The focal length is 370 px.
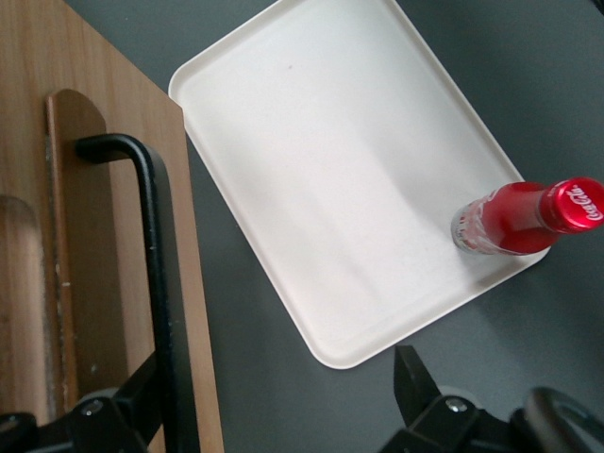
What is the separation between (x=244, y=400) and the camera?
0.395m

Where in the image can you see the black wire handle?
(156, 283)

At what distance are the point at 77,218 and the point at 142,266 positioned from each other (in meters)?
0.046

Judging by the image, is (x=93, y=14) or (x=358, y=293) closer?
(x=358, y=293)

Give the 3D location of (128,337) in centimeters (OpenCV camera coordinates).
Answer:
(-7.8, 4.8, 15.8)

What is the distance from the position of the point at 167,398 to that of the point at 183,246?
0.353ft

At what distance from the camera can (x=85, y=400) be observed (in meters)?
0.098

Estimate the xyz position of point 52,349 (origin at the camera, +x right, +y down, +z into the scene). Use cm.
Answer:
(-9.0, 4.3, 12.7)

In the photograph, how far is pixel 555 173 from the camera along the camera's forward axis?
1.184 feet

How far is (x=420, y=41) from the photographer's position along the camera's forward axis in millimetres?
387

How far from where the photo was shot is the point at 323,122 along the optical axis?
1.318ft

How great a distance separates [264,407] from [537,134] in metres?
0.403

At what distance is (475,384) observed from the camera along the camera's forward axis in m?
0.359

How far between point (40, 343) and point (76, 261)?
3.1 cm

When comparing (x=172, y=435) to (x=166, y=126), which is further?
(x=166, y=126)

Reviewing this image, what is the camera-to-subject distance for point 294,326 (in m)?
0.392

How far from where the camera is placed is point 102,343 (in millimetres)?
142

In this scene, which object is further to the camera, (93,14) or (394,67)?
(93,14)
